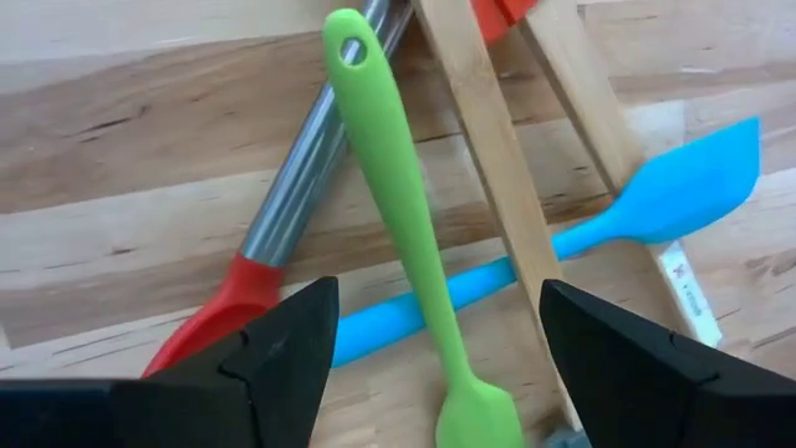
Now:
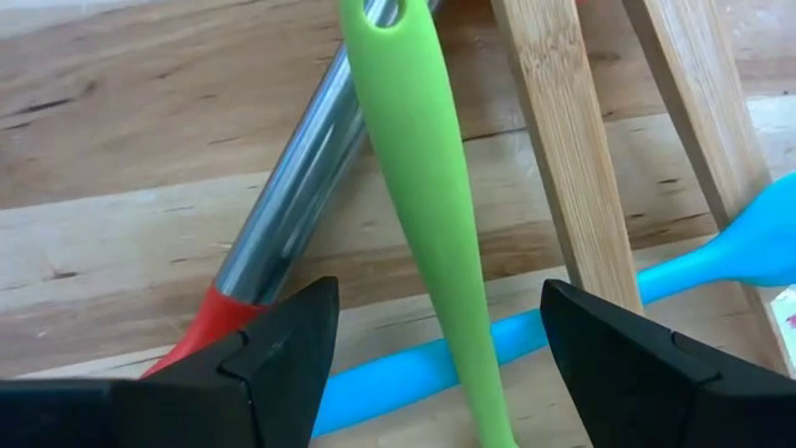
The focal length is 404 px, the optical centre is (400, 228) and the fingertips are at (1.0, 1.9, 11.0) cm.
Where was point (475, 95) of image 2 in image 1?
[428, 106]
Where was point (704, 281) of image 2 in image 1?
[604, 240]
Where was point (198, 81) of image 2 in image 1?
[222, 102]
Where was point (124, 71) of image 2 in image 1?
[168, 97]
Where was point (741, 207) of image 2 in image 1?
[625, 183]
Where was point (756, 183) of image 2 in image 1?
[636, 166]
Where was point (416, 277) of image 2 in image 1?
[391, 246]
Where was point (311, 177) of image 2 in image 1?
[308, 172]
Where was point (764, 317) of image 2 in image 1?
[656, 270]
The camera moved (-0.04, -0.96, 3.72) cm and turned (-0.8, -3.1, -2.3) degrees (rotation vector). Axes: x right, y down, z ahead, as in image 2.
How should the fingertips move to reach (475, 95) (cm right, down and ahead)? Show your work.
Same point in image 1: (428, 106)
Lens distortion: small
Corrected for the turn = (428, 106) rotated by (0.8, 3.1, 2.3) degrees = (455, 101)
Shift in x = 455 − 475 = -20 px
Pixels from centre = 455 − 400 = 55 px
Depth = (focal length × move right − pixels from centre × move ahead) / shift = (404 × (-0.04) − 55 × 3.72) / (-20) = (-16.16 − 204.6) / (-20) = -220.76 / (-20) = 11.0 cm
Right of the camera = (x − centre x) × depth / focal length = (475 − 400) × 11.0 / 404 = 2.0 cm
Down from the camera = (y − centre y) × depth / focal length = (95 − 228) × 11.0 / 404 = -3.6 cm
From the fingertips = (right, down, depth) − fingertips = (2.0, -3.6, 11.0) − (1.0, 1.9, 11.0) = (1.0, -5.5, 0.0) cm
Would closing now pinch that exact spot? no
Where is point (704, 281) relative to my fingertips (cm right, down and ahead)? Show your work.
Same point in image 1: (604, 240)
Lens distortion: small
Corrected for the turn = (604, 240) rotated by (0.8, 3.1, 2.3) degrees = (632, 243)
Shift in x = 632 − 704 = -72 px
Pixels from centre = 632 − 400 = 232 px
Depth = (focal length × move right − pixels from centre × move ahead) / shift = (404 × (-0.04) − 232 × 3.72) / (-72) = (-16.16 − 863.04) / (-72) = -879.2 / (-72) = 12.2 cm
Right of the camera = (x − centre x) × depth / focal length = (704 − 400) × 12.2 / 404 = 9.2 cm
Down from the camera = (y − centre y) × depth / focal length = (281 − 228) × 12.2 / 404 = 1.6 cm
From the fingertips = (right, down, depth) − fingertips = (9.2, 1.6, 12.2) − (1.0, 1.9, 11.0) = (8.2, -0.3, 1.2) cm
Would closing now pinch that exact spot? no
